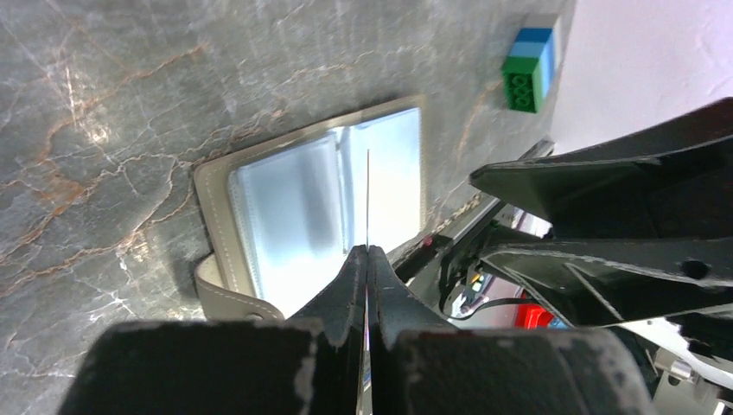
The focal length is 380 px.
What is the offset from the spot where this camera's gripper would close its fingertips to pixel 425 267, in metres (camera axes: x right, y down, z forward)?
(0.052, 0.037, 0.208)

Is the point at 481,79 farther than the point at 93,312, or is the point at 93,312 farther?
the point at 481,79

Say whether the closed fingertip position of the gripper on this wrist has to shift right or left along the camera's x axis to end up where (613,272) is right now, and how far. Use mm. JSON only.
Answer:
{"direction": "right", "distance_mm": 114}

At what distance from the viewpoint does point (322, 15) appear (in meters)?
0.178

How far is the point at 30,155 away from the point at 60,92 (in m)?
0.020

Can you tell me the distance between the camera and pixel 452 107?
1.021ft

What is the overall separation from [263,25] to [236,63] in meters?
0.021

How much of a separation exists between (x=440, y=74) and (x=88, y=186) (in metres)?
0.234

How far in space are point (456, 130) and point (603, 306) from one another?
19.0 cm

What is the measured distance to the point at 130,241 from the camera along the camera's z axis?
0.450 ft

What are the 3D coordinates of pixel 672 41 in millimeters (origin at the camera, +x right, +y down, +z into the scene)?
(407, -228, 503)

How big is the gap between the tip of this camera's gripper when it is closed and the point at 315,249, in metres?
0.066

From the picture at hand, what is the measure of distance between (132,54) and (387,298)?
0.113 meters

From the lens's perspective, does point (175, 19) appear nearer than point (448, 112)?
Yes

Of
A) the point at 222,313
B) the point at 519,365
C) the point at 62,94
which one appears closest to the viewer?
the point at 519,365

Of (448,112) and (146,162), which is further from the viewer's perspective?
(448,112)

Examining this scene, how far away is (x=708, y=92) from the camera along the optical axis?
503mm

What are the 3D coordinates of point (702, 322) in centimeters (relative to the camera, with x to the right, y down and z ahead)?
(22.8, 7.8, 25.7)

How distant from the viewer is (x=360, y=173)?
0.220 metres

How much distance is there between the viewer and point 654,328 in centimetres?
37.7

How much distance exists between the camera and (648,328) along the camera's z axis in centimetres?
38.0

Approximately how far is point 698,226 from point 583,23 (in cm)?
50.3

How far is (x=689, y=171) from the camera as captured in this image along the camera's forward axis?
175 millimetres

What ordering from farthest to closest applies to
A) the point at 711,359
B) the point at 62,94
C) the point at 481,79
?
the point at 481,79
the point at 711,359
the point at 62,94

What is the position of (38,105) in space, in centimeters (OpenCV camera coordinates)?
(-9.6, -3.0, 10.7)

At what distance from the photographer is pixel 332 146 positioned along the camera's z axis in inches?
7.80

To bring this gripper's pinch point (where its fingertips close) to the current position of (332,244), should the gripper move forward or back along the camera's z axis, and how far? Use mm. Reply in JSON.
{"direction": "forward", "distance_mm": 69}
